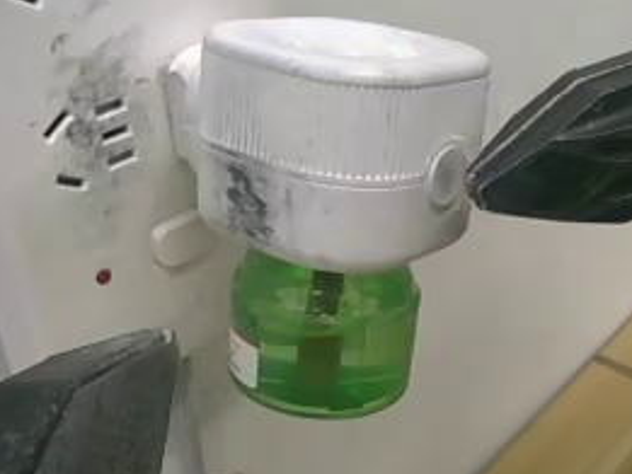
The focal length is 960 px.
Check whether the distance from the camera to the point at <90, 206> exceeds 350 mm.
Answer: nope
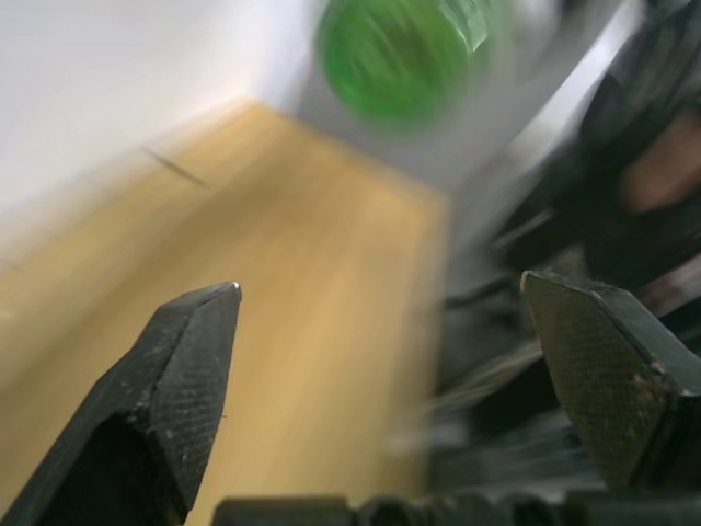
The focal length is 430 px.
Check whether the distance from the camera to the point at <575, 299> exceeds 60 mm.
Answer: yep
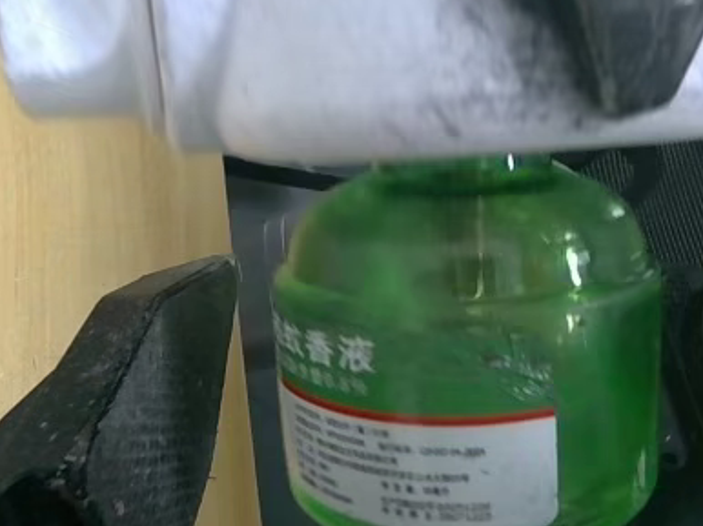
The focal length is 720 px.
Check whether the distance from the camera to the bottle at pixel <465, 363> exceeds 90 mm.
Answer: nope
